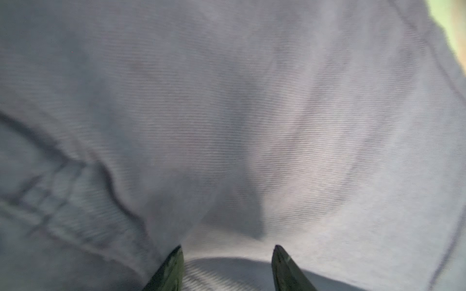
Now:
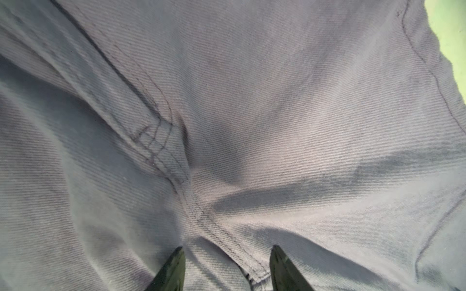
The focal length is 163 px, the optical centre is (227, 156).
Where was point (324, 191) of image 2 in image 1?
hidden
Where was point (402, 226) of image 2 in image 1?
[384, 279]
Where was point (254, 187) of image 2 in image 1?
hidden
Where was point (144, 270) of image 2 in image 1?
out of view
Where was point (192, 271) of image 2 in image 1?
out of view
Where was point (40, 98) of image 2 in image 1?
out of view
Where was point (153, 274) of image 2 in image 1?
out of view
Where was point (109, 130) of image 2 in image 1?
out of view
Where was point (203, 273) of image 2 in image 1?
out of view
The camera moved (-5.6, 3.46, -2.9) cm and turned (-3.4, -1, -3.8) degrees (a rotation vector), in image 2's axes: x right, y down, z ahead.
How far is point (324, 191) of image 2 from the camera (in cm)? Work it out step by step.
Same point in image 1: hidden, so can't triangulate
Estimated depth ≈ 14.9 cm
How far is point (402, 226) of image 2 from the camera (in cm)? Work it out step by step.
Same point in image 1: (384, 279)
Lens distortion: small, but non-square pixels can throw off triangulation
Estimated depth ≈ 18.8 cm
